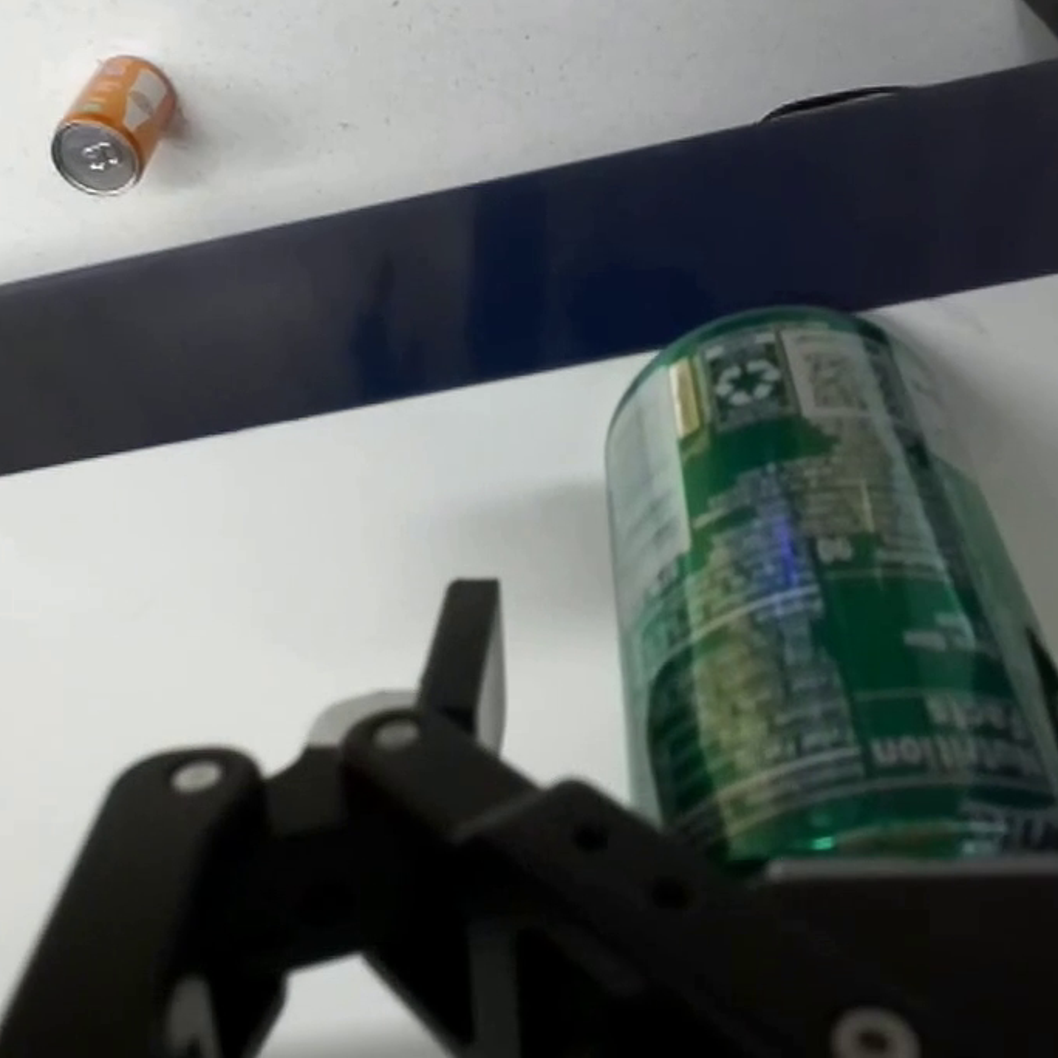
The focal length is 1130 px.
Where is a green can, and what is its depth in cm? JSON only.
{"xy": [831, 594], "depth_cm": 13.5}
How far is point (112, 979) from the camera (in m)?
0.084
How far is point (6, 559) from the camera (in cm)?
20.6
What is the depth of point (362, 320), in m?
0.208
